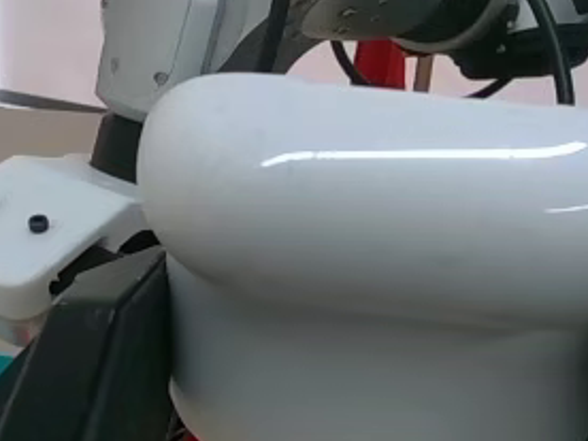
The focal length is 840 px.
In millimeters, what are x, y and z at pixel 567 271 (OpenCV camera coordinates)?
(26, 5, 78)

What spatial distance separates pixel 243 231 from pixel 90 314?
0.02m

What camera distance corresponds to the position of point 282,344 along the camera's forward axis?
92mm

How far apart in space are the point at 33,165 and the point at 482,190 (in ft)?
0.64

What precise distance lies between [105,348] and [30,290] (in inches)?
5.73

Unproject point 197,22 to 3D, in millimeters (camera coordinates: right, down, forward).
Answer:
(-30, -61, 259)

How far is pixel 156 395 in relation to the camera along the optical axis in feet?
0.29

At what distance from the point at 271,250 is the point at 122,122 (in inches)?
7.72

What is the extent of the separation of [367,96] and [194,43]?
0.605ft

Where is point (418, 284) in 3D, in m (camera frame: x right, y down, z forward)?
(0.012, 0.006, 0.081)

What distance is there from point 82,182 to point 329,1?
0.10 metres

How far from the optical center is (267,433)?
0.10 meters

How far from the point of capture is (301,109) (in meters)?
0.08

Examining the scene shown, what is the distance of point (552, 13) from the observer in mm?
339

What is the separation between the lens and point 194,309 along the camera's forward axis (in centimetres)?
9.2

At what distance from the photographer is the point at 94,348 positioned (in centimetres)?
7.5

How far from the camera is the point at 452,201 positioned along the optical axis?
3.07 inches

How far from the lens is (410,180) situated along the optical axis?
79 mm
